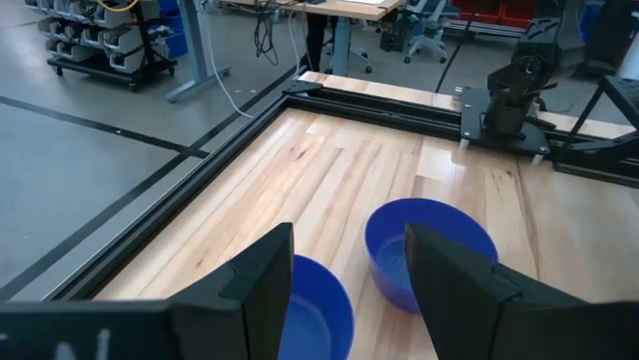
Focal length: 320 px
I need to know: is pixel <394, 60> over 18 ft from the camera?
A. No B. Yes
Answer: A. No
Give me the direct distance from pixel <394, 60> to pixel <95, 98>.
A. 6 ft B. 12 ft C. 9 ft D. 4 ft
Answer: C. 9 ft
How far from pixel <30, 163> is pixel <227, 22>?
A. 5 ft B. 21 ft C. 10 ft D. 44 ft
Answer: C. 10 ft
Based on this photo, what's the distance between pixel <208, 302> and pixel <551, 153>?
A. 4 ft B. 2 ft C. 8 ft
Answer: B. 2 ft
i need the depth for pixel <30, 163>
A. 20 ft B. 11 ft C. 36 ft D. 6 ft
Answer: D. 6 ft
